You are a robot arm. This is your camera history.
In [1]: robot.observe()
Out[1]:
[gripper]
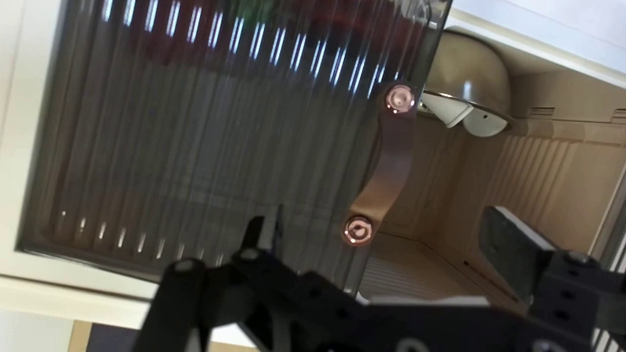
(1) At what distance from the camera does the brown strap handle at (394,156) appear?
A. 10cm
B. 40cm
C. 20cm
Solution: C
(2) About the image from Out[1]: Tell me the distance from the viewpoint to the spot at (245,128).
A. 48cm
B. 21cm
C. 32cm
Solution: B
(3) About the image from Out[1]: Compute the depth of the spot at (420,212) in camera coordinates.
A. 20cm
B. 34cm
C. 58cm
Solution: C
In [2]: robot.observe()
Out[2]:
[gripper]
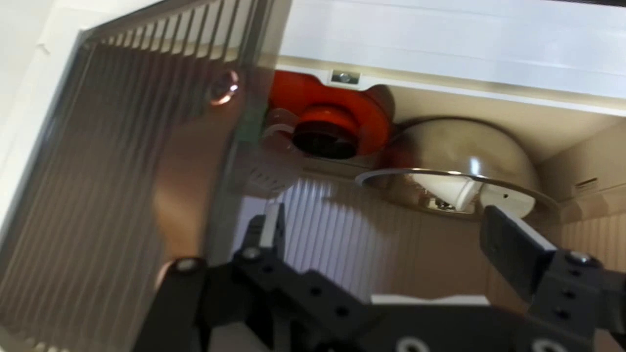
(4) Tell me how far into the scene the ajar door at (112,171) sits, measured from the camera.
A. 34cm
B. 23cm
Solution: B
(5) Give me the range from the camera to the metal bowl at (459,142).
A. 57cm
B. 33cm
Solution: B
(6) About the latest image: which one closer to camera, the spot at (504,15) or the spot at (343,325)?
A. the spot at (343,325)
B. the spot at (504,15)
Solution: A
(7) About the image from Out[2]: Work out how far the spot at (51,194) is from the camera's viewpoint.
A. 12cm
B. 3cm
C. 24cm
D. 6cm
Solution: C
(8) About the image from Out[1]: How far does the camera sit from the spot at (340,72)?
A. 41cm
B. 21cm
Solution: B
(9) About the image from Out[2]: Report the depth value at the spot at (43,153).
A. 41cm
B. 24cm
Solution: B
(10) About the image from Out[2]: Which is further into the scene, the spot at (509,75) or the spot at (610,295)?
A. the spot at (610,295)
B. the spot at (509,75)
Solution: B
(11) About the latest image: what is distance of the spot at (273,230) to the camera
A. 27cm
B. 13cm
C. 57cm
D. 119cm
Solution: B
